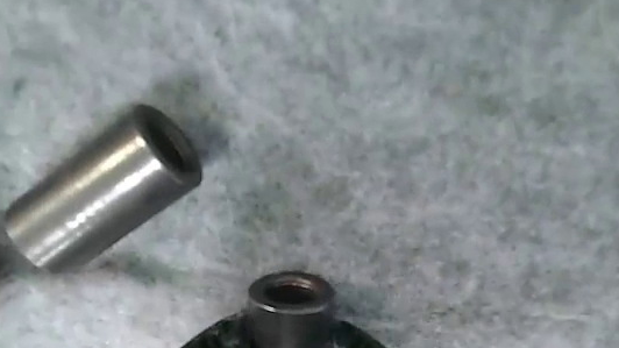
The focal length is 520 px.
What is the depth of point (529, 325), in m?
0.119
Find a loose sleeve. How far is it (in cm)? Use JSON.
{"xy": [102, 205], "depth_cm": 9.5}
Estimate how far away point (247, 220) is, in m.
0.112
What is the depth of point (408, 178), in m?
0.107
